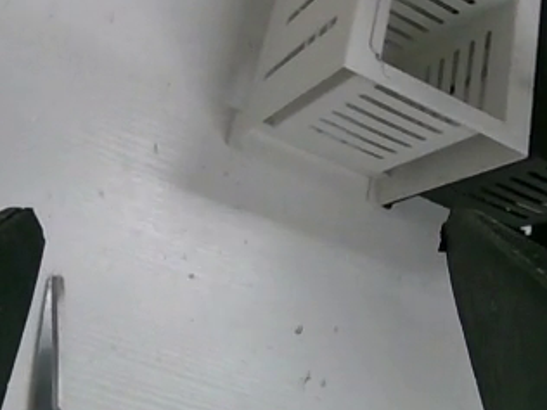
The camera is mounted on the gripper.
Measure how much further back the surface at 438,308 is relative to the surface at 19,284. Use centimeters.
29.9
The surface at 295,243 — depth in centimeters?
40.2
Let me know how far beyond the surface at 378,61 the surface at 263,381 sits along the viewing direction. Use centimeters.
8.8
